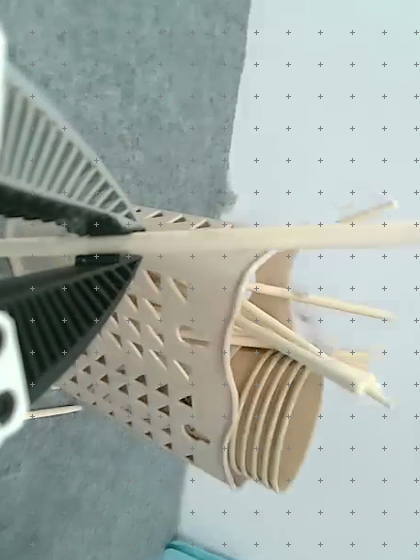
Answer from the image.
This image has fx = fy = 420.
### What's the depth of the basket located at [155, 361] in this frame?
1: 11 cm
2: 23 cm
2

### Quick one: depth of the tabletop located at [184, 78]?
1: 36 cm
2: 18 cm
1

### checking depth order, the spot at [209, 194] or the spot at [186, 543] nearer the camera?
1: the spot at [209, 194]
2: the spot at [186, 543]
1

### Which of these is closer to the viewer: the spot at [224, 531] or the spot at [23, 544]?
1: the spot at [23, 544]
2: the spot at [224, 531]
1

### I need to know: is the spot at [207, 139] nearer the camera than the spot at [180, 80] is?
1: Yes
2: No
2

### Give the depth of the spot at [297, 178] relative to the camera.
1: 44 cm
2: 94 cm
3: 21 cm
1

